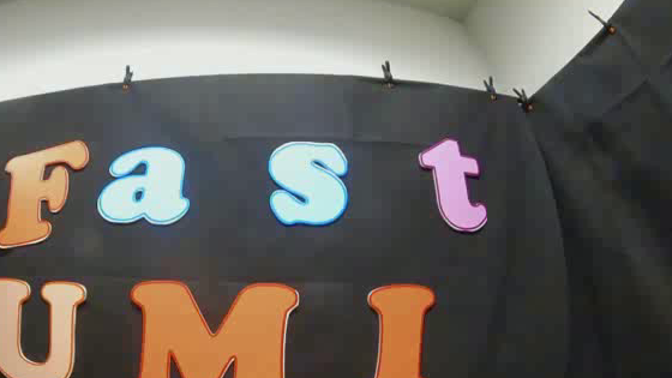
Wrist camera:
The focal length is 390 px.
### Report the depth difference of the spot at (x=491, y=175) with respect to the spot at (x=159, y=203).
0.208 m

### Tell me how far into the scene the spot at (x=125, y=234) sits, measured from the camera.
0.784 m

### Report the depth value at the spot at (x=426, y=306).
0.836 m

### Depth estimate for the spot at (x=424, y=23), please.
2.036 m

### Order the spot at (x=450, y=305) and the spot at (x=186, y=349) by distance to the camera: which is closest?
the spot at (x=186, y=349)

